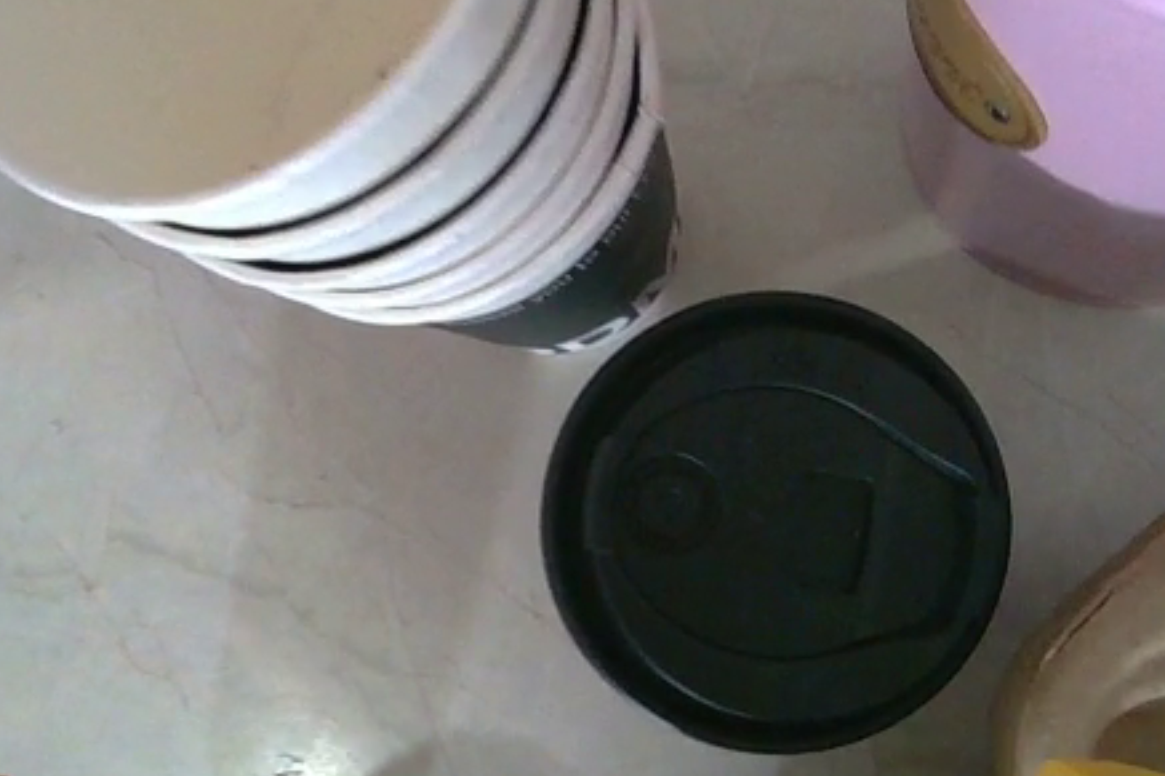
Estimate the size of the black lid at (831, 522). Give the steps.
Actual span ≈ 8.3 cm
Edge pixels: (545, 522), (1009, 522)
Apparent span = 1009 − 545 = 464 px
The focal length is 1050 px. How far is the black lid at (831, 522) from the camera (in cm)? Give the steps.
Depth = focal length × actual span / apparent span = 1050 × 8.3 / 464 = 18.8 cm
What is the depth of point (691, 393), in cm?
19.2
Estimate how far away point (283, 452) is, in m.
0.314
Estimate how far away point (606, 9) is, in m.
0.143
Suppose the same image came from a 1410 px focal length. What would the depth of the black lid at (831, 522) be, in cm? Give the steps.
Depth = focal length × actual span / apparent span = 1410 × 8.3 / 464 = 25.2 cm
